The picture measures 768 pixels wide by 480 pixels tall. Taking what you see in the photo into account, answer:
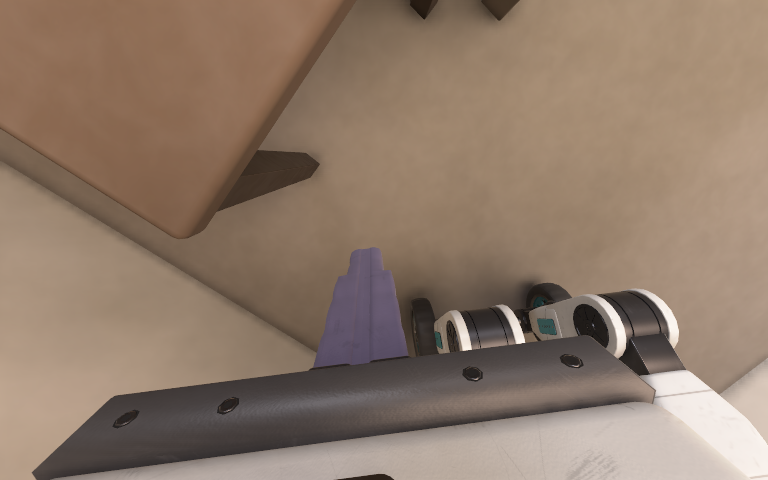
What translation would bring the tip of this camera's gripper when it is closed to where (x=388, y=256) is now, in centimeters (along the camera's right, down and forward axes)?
(2.6, 3.5, 68.0)

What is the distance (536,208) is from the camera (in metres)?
0.867

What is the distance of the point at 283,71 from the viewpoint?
0.205m

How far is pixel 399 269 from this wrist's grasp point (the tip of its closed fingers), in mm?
702

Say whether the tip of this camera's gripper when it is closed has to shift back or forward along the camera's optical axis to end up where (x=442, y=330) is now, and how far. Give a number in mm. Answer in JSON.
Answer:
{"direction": "forward", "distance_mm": 413}

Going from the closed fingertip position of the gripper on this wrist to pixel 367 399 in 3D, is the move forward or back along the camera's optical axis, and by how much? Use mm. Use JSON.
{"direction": "back", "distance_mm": 143}

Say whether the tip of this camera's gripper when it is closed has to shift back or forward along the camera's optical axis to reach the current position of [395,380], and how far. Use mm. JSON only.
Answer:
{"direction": "back", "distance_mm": 139}

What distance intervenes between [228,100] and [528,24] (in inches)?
33.18

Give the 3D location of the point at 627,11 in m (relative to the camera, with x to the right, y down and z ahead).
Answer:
(0.630, -0.591, 0.728)

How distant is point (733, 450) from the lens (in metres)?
0.369

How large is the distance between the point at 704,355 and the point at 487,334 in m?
1.225

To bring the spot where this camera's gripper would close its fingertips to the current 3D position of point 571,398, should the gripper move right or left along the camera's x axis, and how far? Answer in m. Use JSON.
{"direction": "right", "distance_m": 0.051}

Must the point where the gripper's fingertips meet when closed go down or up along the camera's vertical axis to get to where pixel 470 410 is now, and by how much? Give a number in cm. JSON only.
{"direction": "down", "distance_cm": 1.8}

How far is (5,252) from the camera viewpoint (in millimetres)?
588

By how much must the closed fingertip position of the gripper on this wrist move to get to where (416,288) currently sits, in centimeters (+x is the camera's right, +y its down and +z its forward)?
(11.9, 14.2, 71.7)

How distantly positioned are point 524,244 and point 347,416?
3.134 ft

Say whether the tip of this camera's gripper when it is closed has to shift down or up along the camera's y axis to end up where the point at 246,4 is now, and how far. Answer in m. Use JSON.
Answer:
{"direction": "up", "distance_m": 0.178}

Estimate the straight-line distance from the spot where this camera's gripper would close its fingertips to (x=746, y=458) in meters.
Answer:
0.571

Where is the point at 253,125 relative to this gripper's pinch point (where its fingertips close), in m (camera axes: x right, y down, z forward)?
(-0.088, -0.105, 0.009)

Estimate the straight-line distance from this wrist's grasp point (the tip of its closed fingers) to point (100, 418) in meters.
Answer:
0.153
